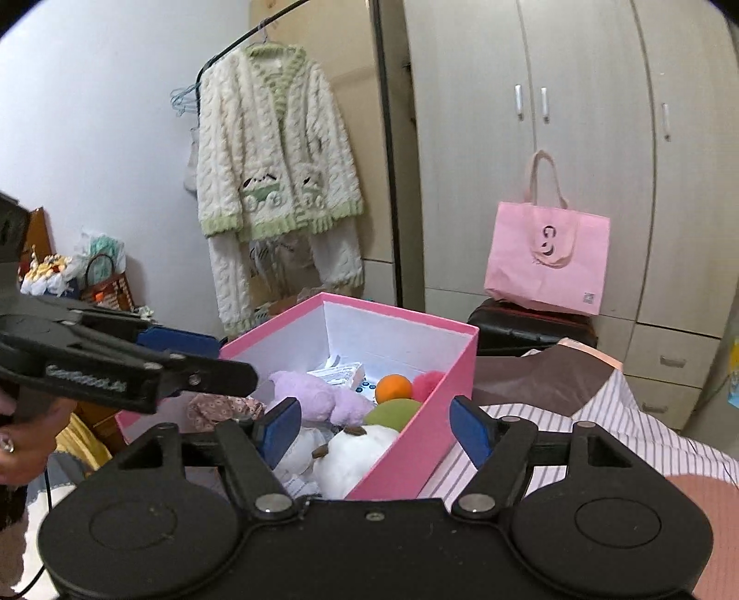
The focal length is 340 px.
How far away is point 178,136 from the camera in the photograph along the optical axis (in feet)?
3.789

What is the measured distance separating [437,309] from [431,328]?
2.674 ft

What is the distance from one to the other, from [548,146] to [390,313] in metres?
0.744

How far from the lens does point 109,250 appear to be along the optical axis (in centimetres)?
100.9

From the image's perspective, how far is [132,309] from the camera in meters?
1.057

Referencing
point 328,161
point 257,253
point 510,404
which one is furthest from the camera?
point 257,253

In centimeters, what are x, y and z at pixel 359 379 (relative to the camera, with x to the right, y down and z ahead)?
(-1.7, 6.0, 39.7)

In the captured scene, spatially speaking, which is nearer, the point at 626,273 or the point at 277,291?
the point at 626,273

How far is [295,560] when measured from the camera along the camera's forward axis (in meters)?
0.043

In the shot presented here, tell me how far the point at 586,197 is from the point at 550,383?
614 mm

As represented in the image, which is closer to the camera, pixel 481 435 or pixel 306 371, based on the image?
pixel 481 435

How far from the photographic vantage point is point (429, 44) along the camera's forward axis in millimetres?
752

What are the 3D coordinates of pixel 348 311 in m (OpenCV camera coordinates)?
(-0.030, -0.019, 0.413)

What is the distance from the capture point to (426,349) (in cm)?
37.0

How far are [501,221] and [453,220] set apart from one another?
176 mm

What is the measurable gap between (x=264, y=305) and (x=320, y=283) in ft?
0.900

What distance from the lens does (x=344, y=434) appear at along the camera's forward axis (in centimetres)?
26.5

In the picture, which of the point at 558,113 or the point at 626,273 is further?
the point at 626,273

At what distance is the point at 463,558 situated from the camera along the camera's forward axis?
0.140 ft

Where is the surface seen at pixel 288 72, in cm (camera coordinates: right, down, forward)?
(-27.5, -82.3, 86.3)

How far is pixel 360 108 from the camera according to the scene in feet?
3.451

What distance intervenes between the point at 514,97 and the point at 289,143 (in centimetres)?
68.9

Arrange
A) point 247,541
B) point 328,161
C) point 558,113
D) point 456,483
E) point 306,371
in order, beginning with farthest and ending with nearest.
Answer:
point 328,161 → point 558,113 → point 306,371 → point 456,483 → point 247,541
